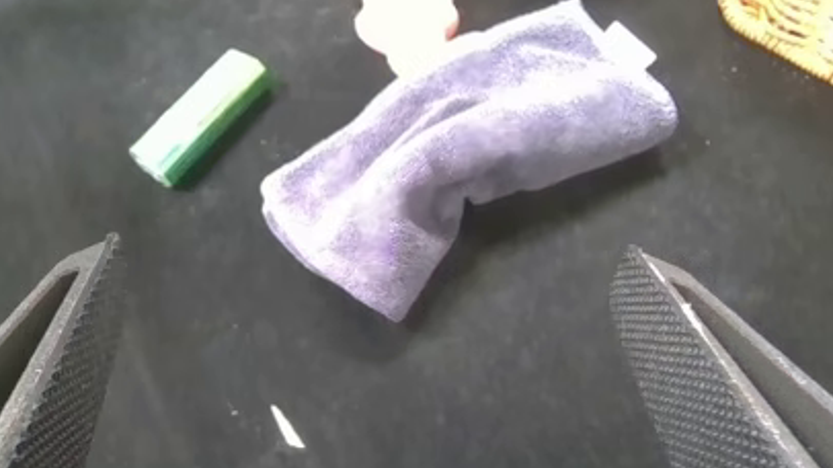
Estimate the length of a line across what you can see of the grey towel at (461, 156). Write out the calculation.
Real span ≈ 15.9 cm
Edge pixels: (305, 264), (610, 55)
Apparent span = sqrt((610 - 305)^2 + (264 - 55)^2) = 370 px
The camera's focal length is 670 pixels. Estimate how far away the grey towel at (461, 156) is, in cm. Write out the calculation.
Distance from the camera = focal length * real span / apparent span = 670 * 15.9 / 370 = 28.8 cm
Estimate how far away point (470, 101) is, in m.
0.288
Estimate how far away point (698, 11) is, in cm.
31.7
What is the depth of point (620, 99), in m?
0.271
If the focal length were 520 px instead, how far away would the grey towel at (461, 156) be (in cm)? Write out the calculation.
Distance from the camera = focal length * real span / apparent span = 520 * 15.9 / 370 = 22.3 cm
